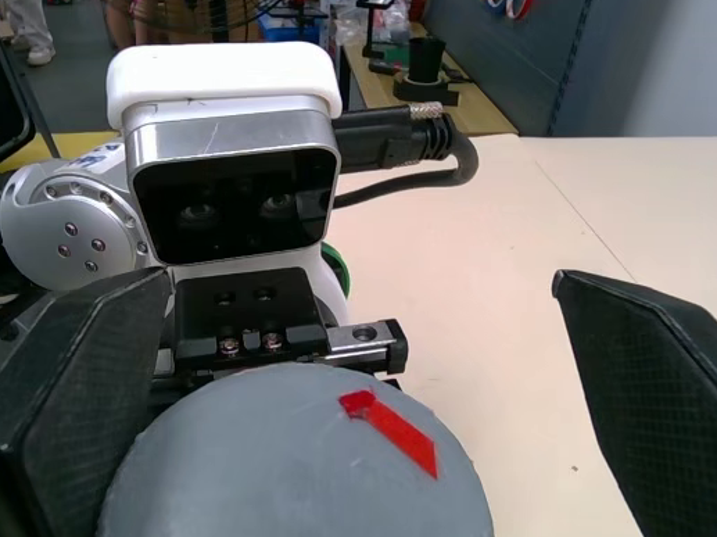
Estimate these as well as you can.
Operator: Give me the depth of point <673, 7>. Round it.
Robot: 36 in
Operator: Need depth of point <319, 279> from the camera. Round it.
Robot: 6 in
Operator: How far from point <673, 7> is point <312, 113>? Round it.
Robot: 41 in
Operator: Depth reading at point <196, 226>? Round it.
Robot: 5 in
Operator: Point <251, 353> and point <394, 89>: which one is nearer to the camera?
Robot: Point <251, 353>
Operator: Guess how far point <312, 113> is from the lens. Round it.
Robot: 5 in
Operator: depth of point <688, 88>
Round it.
Robot: 36 in
